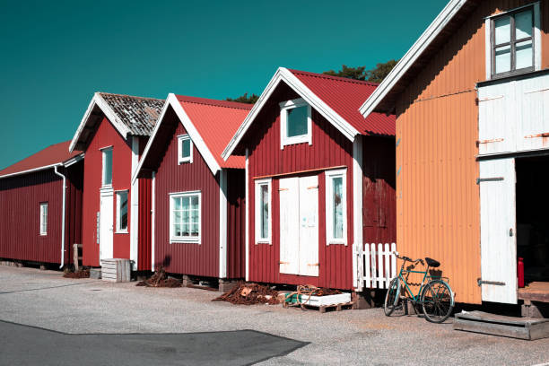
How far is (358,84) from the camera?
1844 cm

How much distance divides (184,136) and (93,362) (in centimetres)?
1290

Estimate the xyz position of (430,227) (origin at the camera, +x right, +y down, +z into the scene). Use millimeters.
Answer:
(3198, 912, 13242)

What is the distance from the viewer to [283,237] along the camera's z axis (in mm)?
17047

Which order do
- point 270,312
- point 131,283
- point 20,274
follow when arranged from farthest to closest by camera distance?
point 20,274, point 131,283, point 270,312

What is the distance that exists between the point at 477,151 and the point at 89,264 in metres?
18.0

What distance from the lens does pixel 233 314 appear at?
14.1 metres

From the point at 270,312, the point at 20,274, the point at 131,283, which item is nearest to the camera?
the point at 270,312

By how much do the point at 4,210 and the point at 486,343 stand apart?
29.6m

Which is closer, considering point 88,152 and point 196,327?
point 196,327

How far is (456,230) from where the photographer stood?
12.7 meters

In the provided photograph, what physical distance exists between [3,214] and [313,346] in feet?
92.9

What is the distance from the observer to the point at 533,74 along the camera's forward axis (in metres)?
11.6

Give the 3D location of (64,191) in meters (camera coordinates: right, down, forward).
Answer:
(-9.04, 0.37, 27.70)

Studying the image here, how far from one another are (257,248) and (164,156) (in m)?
6.14

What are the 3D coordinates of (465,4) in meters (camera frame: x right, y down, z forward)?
(3.68, -3.44, 12.45)

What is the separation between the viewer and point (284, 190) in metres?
17.1

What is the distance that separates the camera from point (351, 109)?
51.5ft

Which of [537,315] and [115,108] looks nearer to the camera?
[537,315]

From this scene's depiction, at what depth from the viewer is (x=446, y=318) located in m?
12.2

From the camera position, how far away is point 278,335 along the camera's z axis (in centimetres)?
1119

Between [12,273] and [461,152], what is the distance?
21.4 meters

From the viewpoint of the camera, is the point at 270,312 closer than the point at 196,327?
No
